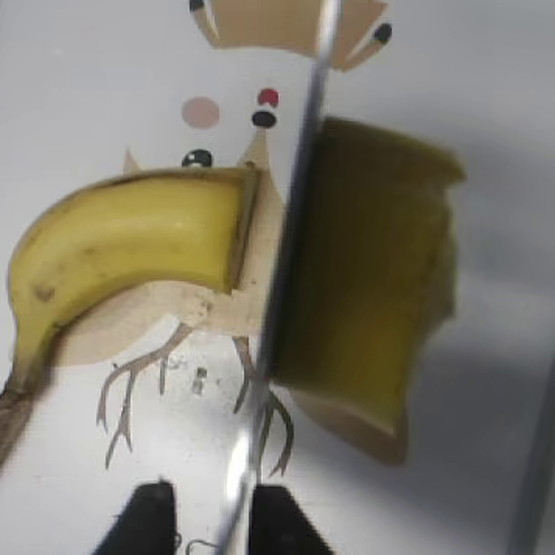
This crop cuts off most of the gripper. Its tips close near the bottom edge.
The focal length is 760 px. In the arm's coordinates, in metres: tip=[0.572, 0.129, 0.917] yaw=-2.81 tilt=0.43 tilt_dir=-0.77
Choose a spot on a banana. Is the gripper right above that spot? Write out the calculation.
Banana: pixel (123, 232)
Where the gripper would land: (289, 445)
Gap right in the picture ≈ -0.047 m
Gap up in the picture ≈ 0.067 m
Picture right, in the arm's axes = (cos(yaw), sin(yaw)) = (cos(-2.81), sin(-2.81)) = (-0.946, -0.326)
Picture up, in the arm's axes = (-sin(yaw), cos(yaw)) = (0.326, -0.946)
Move = gap right × picture right + gap up × picture up = -0.047 × (-0.946, -0.326) + 0.067 × (0.326, -0.946) = (0.066, -0.048) m
New position = tip + move = (0.572, 0.129) + (0.066, -0.048) = (0.638, 0.081) m
Length of the move = √(0.066² + (-0.048)²) = 0.082 m
Lined up (within 0.02 m)? 0.082 ≥ 0.02, so no
